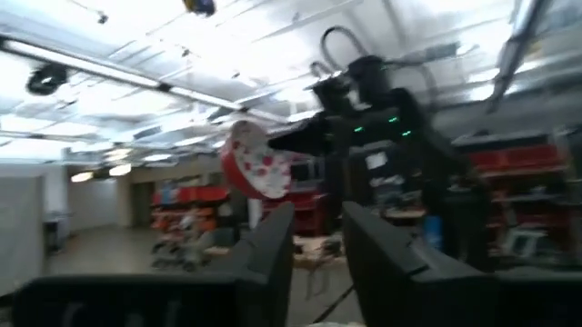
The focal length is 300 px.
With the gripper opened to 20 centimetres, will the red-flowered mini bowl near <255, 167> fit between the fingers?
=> Yep
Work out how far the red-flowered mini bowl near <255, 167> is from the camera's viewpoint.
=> Around 44.3 centimetres.
